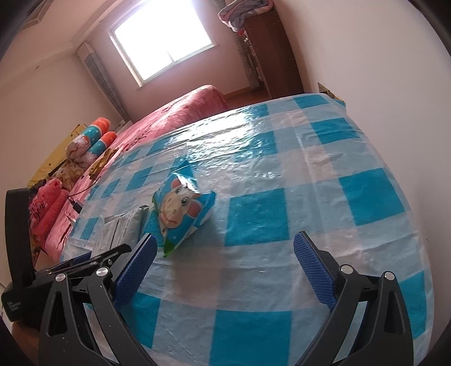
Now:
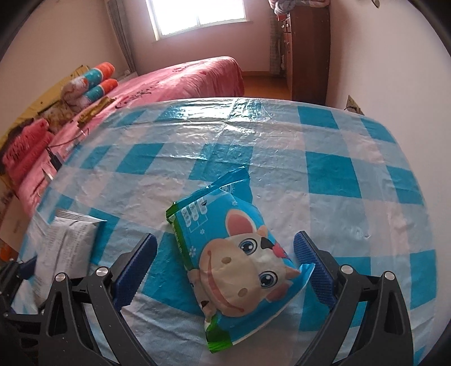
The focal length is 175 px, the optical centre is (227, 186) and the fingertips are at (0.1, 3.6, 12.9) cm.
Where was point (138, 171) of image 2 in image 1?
[138, 186]
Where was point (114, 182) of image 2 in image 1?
[124, 197]
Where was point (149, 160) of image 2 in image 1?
[145, 177]
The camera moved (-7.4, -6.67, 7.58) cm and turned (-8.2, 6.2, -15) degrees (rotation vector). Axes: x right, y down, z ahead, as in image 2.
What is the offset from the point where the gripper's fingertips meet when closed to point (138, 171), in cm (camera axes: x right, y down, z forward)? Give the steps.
Same point in image 1: (138, 186)
Lens distortion: small
Corrected for the turn = (138, 186) rotated by (8.2, -6.2, 15) degrees = (117, 132)
Disparity in y = 132 − 171 = -39 px
Pixels from centre = 132 − 186 = -54 px
Depth = (focal length × move down − pixels from centre × move ahead) ÷ disparity = (175 × (-6.67) − (-54) × 7.58) ÷ (-39) = (-1167.25 − (-409.32)) ÷ (-39) = -757.93 ÷ (-39) = 19.4 cm
Right of the camera ≈ -10.9 cm
Down from the camera ≈ -1.8 cm
From the fingertips = (right, down, depth) − fingertips = (-10.9, -1.8, 19.4) − (0.1, 3.6, 12.9) = (-11.0, -5.4, 6.5) cm
Between the fingers? no
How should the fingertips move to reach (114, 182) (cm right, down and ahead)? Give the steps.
Same point in image 1: (124, 197)
Lens distortion: too large to triangulate
Estimated depth ≈ 18.1 cm
Right of the camera ≈ -13.8 cm
Down from the camera ≈ -0.5 cm
From the fingertips = (right, down, depth) − fingertips = (-13.8, -0.5, 18.1) − (0.1, 3.6, 12.9) = (-13.9, -4.1, 5.2) cm
Between the fingers? no
